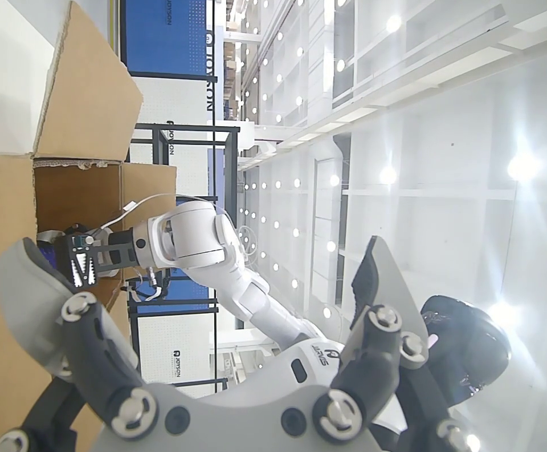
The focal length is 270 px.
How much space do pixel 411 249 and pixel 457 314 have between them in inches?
179.90

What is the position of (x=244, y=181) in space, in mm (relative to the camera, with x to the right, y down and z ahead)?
(-837, -1272, 7768)

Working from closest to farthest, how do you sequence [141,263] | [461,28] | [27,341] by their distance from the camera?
[27,341]
[141,263]
[461,28]

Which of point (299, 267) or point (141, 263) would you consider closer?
point (141, 263)

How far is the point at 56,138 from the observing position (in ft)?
0.637

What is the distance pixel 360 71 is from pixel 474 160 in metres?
2.581

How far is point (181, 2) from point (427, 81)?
3.765 meters

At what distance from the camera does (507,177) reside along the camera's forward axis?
3746 mm

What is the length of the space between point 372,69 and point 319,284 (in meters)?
4.442

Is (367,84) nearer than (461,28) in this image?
No

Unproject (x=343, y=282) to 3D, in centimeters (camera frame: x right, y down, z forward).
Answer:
(147.7, 120.9, 603.0)

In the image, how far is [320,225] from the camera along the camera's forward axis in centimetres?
654.9

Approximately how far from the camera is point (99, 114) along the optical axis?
0.883ft

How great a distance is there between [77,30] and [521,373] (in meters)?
4.587

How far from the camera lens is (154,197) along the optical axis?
19.88 inches

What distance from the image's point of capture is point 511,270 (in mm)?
3659

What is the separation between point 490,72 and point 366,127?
2.056m

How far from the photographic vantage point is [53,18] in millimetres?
1463

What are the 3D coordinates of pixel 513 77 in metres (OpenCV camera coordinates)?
(3.191, -1.963, 3.779)

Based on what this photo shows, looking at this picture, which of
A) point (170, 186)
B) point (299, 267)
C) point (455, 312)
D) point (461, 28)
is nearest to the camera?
point (170, 186)

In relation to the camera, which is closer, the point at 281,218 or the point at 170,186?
the point at 170,186

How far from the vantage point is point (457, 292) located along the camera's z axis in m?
4.165

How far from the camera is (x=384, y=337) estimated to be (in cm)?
8.1
